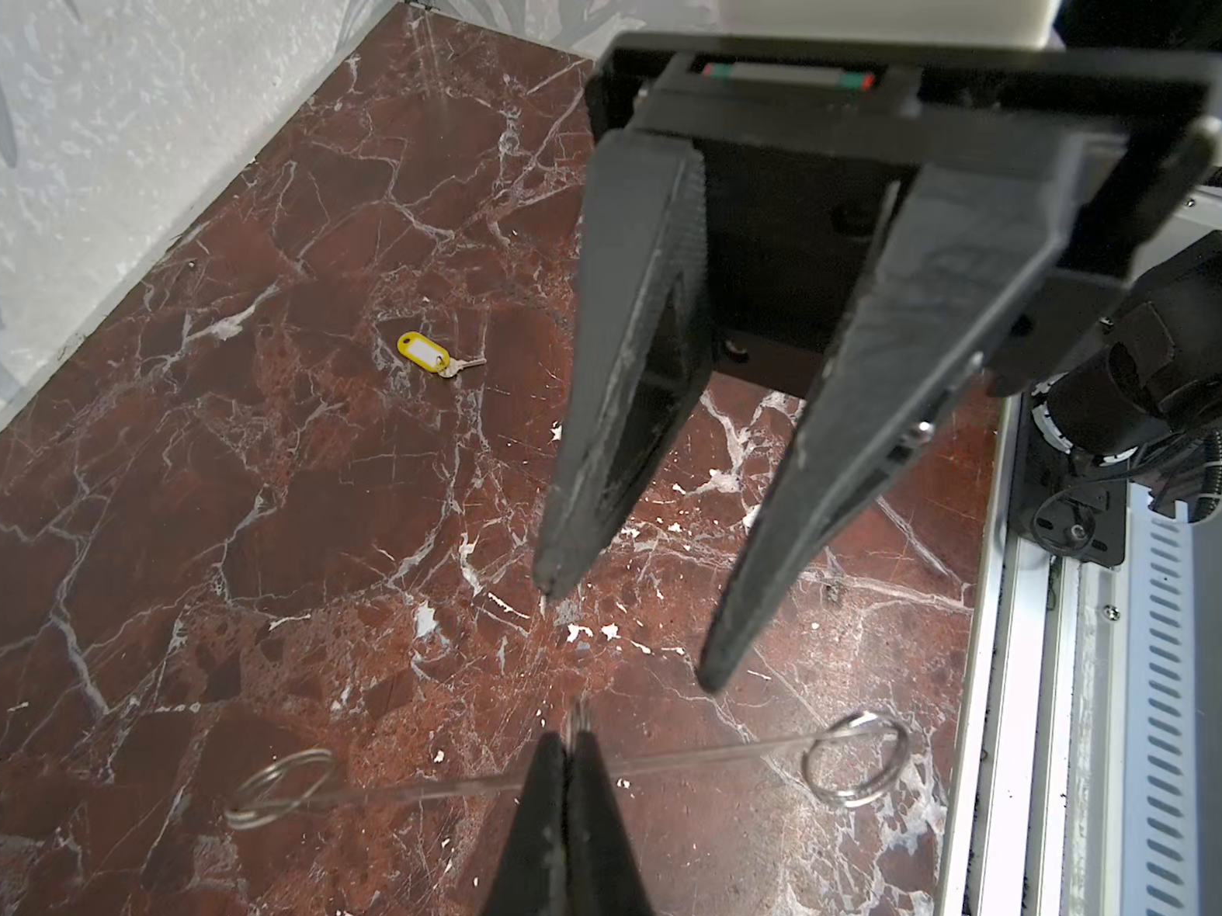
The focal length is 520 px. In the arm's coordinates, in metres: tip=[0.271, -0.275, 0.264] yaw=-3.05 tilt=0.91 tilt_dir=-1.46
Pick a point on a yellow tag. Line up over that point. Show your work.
Yellow tag: pixel (426, 354)
Spot straight below the gripper: (576, 743)
Offset right in the picture ~ -0.118 m
Offset up in the picture ~ 0.267 m
Picture right, in the arm's axes = (cos(yaw), sin(yaw)) = (cos(-3.05), sin(-3.05)) = (-0.996, -0.091)
Picture up, in the arm's axes = (-sin(yaw), cos(yaw)) = (0.091, -0.996)
Move = offset right * picture right + offset up * picture up = -0.118 * (-0.996, -0.091) + 0.267 * (0.091, -0.996) = (0.142, -0.255) m
New position = tip + move = (0.271, -0.275) + (0.142, -0.255) = (0.413, -0.530) m
Distance to move = sqrt(0.142**2 + (-0.255)**2) = 0.292 m
Lined up before the move (within 0.02 m)? 0.292 >= 0.02, so no
